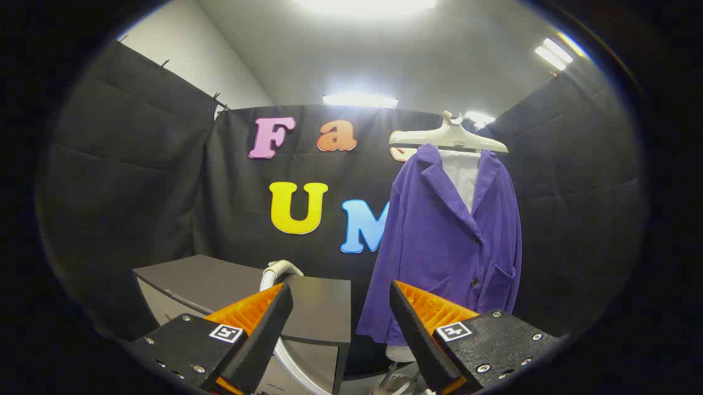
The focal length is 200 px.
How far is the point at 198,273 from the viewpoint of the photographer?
36.6 cm

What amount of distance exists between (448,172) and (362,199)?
0.603m

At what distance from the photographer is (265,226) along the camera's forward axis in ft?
3.197

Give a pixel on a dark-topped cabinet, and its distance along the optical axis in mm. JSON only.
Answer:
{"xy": [210, 281], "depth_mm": 346}

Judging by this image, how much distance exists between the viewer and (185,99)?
0.731m

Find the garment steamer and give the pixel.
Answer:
(282, 270)

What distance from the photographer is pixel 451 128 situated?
0.504m

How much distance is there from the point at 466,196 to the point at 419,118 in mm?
969

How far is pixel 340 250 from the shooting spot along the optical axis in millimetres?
972

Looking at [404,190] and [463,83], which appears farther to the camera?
[463,83]

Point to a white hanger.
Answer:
[448,137]

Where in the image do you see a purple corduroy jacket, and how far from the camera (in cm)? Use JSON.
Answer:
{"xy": [448, 247], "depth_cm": 41.6}

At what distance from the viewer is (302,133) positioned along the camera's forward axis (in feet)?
3.680

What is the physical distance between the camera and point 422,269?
0.416m

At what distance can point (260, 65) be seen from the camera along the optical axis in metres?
1.782

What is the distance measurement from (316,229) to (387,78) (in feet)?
7.639

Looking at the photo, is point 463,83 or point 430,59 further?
point 463,83

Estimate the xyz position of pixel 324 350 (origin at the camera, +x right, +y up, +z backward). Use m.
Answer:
(-0.034, -0.251, -0.207)

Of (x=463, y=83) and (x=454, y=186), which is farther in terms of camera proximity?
(x=463, y=83)

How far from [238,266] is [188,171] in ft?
2.487

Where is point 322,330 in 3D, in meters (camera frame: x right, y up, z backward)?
(-0.041, -0.241, -0.252)
